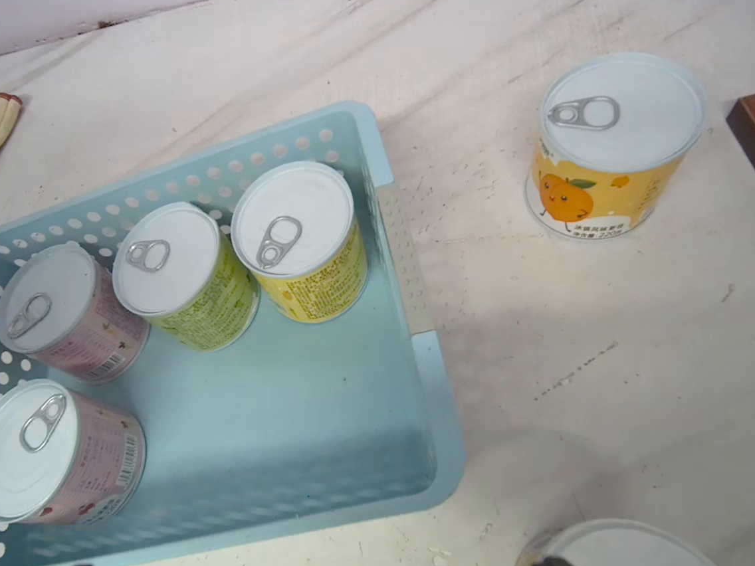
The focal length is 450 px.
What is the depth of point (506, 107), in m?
0.33
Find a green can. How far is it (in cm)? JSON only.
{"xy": [165, 258], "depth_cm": 28.0}
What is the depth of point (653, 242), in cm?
26.4
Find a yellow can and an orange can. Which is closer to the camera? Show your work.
Yellow can: pixel (294, 227), depth ≈ 26.2 cm
Orange can: pixel (622, 112), depth ≈ 23.6 cm
Comparison: 23.6 < 26.2
Closer to the camera: orange can
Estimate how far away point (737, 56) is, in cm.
29.4
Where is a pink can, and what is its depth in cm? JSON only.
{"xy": [24, 455], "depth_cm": 25.4}
